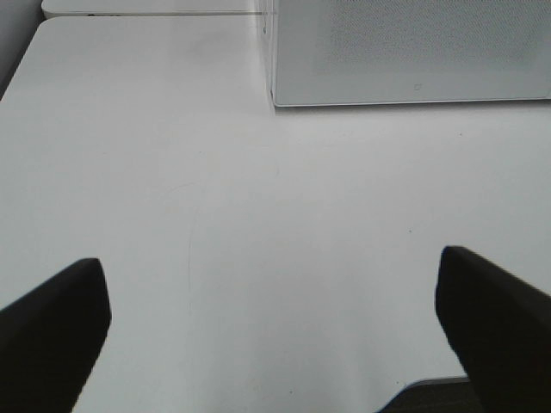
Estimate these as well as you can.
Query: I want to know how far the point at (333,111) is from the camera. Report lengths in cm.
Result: roughly 52.3 centimeters
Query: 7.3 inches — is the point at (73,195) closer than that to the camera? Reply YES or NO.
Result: NO
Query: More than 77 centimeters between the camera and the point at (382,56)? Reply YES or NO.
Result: NO
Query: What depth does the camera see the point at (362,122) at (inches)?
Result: roughly 20.1 inches
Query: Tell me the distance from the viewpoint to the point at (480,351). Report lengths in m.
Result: roughly 0.102 meters
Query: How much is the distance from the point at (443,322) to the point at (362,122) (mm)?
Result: roughly 411 millimeters
